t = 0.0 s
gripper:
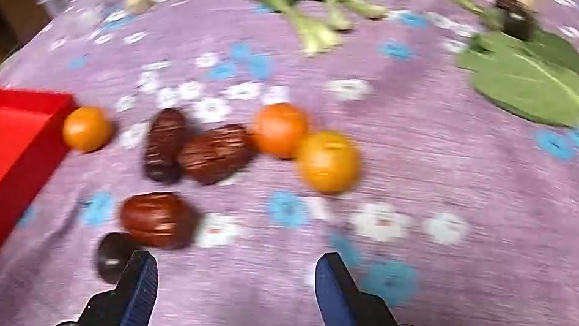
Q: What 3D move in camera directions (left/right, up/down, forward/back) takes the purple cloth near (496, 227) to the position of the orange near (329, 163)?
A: left: 8.3 centimeters / up: 3.1 centimeters / forward: 2.8 centimeters
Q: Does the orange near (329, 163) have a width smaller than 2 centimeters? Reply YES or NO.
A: NO
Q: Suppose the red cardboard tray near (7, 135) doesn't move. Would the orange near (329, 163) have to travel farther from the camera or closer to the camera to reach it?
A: farther
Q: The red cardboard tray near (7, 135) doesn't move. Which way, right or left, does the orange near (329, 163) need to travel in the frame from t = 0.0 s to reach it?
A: left
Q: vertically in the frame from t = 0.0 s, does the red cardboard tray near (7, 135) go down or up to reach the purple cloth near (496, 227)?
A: down
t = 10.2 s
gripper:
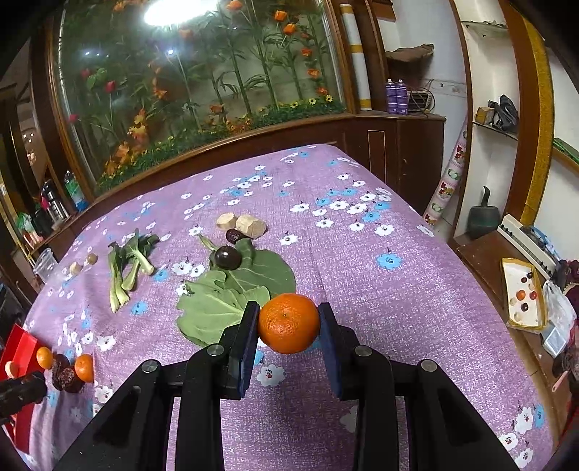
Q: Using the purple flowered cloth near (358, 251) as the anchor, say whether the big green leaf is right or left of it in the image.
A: left
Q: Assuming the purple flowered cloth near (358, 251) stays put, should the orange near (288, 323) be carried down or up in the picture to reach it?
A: up
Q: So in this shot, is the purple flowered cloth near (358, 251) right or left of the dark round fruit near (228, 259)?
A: right
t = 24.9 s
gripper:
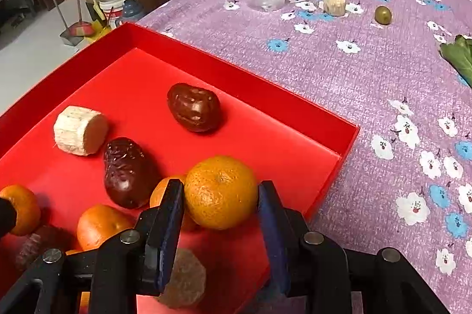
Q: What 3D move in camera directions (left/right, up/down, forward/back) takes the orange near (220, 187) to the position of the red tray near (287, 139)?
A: right: 4.7 centimeters / up: 1.5 centimeters / forward: 6.9 centimeters
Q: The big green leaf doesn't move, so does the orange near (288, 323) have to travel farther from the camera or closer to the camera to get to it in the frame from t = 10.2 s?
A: farther
